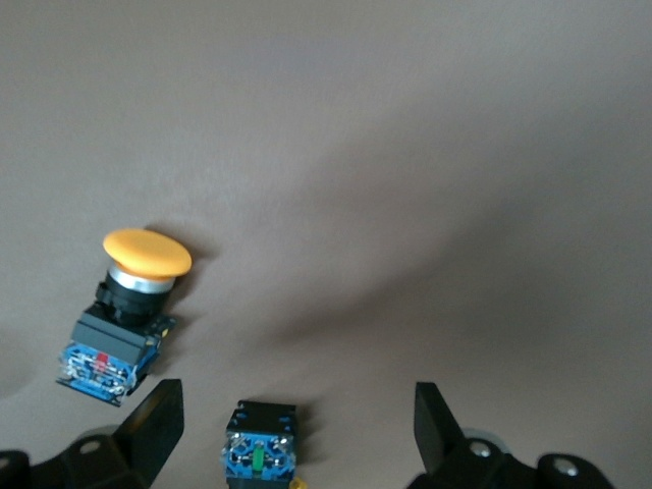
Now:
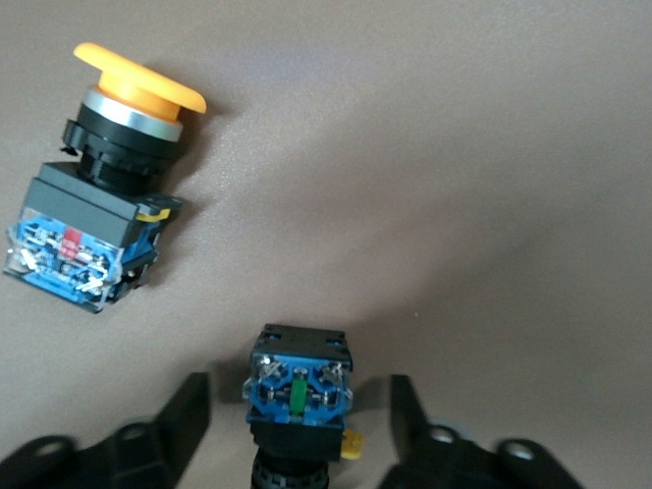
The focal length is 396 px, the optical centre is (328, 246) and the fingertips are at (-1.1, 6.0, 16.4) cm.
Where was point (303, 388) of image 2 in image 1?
[261, 454]
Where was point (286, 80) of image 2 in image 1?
[252, 230]
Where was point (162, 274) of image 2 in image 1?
[164, 366]
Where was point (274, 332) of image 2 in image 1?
[243, 410]
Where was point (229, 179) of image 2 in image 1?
[212, 301]
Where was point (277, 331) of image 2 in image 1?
[246, 409]
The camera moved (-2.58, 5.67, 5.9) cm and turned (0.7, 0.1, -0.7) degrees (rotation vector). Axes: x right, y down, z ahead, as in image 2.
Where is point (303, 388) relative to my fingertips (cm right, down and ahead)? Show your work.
Same point in image 1: (261, 454)
Lens distortion: small
Corrected for the turn = (261, 454) rotated by (-0.7, -0.1, 0.7) degrees = (257, 459)
Parallax in y = 459 - 388 = 71 px
Pixels from centre = 459 - 246 = 213 px
Depth = (focal length * move down - pixels from centre * move ahead) / parallax = (396 * 5.67 - 213 * 5.9) / 71 = (2245.32 - 1256.7) / 71 = 988.62 / 71 = 13.9 cm
Right of the camera = (x - centre x) * depth / focal length = (303 - 328) * 13.9 / 396 = -0.9 cm
Down from the camera = (y - centre y) * depth / focal length = (388 - 246) * 13.9 / 396 = 5.0 cm
From the fingertips = (right, down, depth) - fingertips = (-0.9, 5.0, 13.9) - (-1.1, 6.0, 16.4) = (0.2, -1.0, -2.5) cm
Would closing now pinch that exact spot? maybe
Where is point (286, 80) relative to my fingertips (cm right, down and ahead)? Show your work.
Same point in image 1: (252, 230)
Lens distortion: small
Corrected for the turn = (252, 230) rotated by (-0.7, -0.1, 0.7) degrees = (251, 234)
Parallax in y = 234 - 80 = 154 px
Pixels from centre = 234 - 246 = -12 px
Depth = (focal length * move down - pixels from centre * move ahead) / parallax = (396 * 5.67 - (-12) * 5.9) / 154 = (2245.32 - (-70.8)) / 154 = 2316.12 / 154 = 15.0 cm
Right of the camera = (x - centre x) * depth / focal length = (286 - 328) * 15.0 / 396 = -1.6 cm
Down from the camera = (y - centre y) * depth / focal length = (80 - 246) * 15.0 / 396 = -6.3 cm
From the fingertips = (right, down, depth) - fingertips = (-1.6, -6.3, 15.0) - (-1.1, 6.0, 16.4) = (-0.5, -12.3, -1.4) cm
Would closing now pinch that exact spot? no
